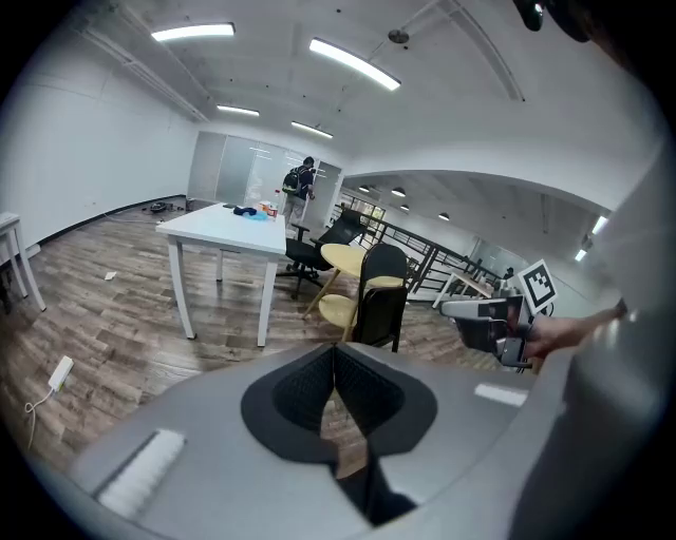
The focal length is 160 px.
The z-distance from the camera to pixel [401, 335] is 5.2 feet.
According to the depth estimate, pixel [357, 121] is 13.1 feet from the camera.
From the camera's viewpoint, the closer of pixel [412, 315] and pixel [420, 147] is pixel [412, 315].
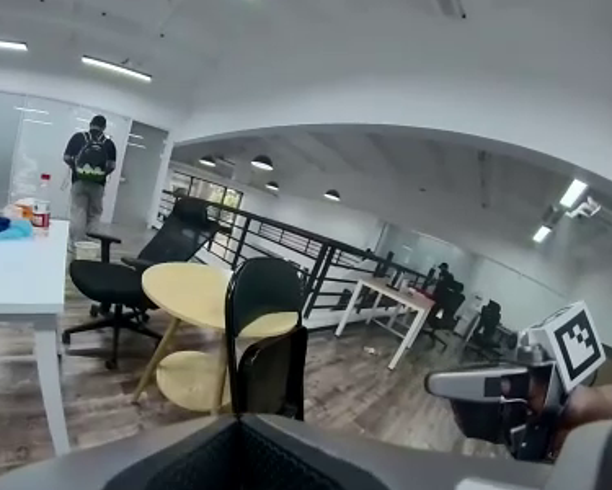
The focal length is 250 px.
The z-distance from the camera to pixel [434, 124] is 6.6 feet.
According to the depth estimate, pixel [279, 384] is 2.7 feet from the camera.
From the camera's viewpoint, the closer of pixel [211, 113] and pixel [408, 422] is pixel [408, 422].
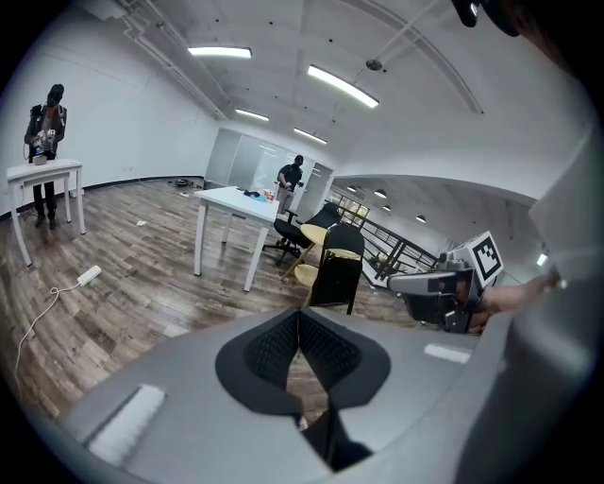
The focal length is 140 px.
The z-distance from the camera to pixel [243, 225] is 8.6 feet.
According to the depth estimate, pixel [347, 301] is 3.8 feet from the camera.
